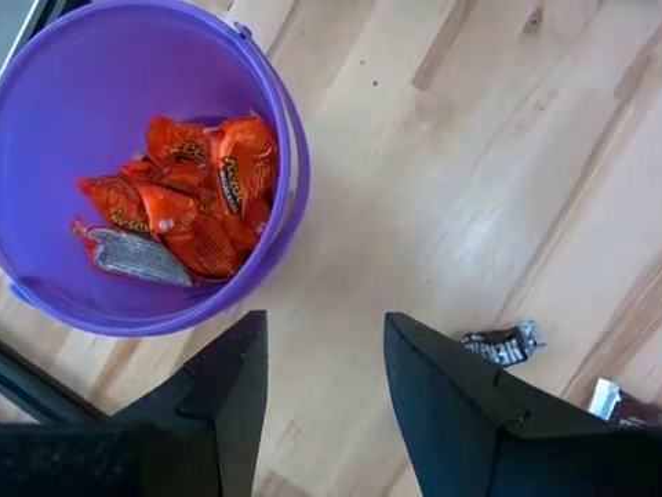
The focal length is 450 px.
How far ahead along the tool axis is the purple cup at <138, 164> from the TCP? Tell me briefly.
18.9 cm in the pointing direction.
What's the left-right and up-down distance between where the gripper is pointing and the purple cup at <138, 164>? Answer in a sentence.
Move 10.5 cm to the left and 1.1 cm up.
